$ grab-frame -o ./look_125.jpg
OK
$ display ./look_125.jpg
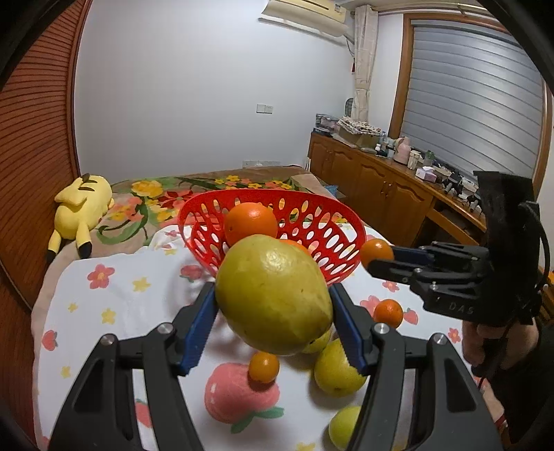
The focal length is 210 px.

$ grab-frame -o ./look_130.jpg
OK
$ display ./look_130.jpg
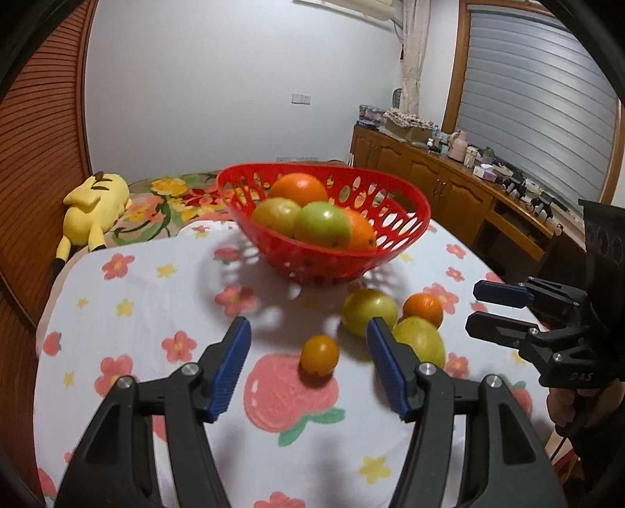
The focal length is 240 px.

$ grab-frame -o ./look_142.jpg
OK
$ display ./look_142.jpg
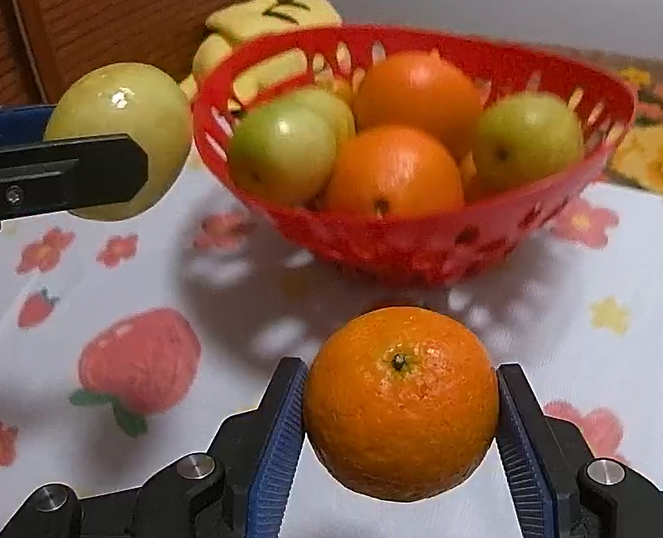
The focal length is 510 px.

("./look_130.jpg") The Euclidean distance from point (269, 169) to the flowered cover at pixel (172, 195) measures 91.8 cm.
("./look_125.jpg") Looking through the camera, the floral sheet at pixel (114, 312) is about 21.4 cm away.
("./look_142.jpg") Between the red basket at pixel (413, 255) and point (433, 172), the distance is 4.9 cm.
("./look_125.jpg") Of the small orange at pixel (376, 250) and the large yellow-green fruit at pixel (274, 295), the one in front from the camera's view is the large yellow-green fruit.
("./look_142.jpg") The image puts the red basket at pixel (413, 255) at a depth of 21.6 cm.
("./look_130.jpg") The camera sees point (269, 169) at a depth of 33.4 cm.
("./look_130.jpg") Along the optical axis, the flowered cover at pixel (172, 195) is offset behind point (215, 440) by 86.9 cm.
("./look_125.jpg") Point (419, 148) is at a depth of 151.2 cm.
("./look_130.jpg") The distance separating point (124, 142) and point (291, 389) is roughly 219.7 cm.
